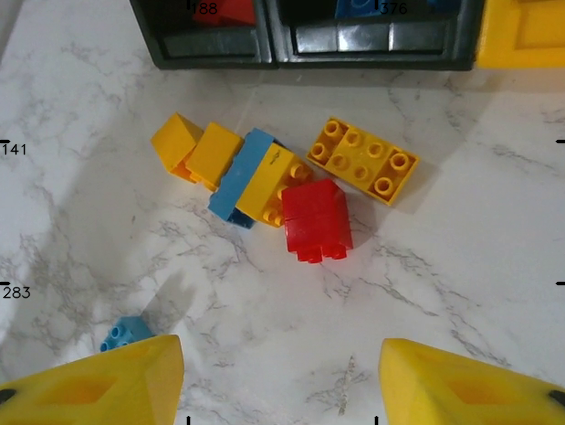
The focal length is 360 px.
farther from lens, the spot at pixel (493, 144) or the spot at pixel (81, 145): spot at pixel (81, 145)
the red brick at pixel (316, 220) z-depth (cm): 20.5
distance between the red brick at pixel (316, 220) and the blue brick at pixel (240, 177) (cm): 6.2
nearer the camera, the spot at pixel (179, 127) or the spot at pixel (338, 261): spot at pixel (338, 261)
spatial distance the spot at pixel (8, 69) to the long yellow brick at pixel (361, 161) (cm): 53.1
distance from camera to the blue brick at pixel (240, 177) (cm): 23.6
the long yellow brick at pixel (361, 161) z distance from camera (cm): 21.4
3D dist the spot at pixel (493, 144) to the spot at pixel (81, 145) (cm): 37.4
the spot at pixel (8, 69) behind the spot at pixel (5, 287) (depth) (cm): 10.4
